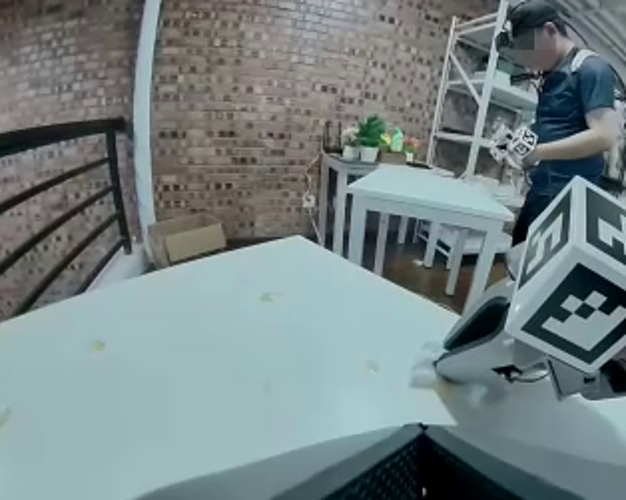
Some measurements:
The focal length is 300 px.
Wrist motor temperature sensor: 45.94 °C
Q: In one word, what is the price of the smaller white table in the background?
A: Unknown
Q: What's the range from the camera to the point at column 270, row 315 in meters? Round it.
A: 0.3 m
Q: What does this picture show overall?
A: A gripper holds something white against a white tabletop with small smudges on it, while a person in a cap stands near shelves and another white table in a brick-walled room.
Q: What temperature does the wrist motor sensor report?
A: 45.94 °C
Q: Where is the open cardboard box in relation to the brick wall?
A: The cardboard box is on the floor next to the brick wall.
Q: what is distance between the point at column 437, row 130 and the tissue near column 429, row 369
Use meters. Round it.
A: 2.5 m
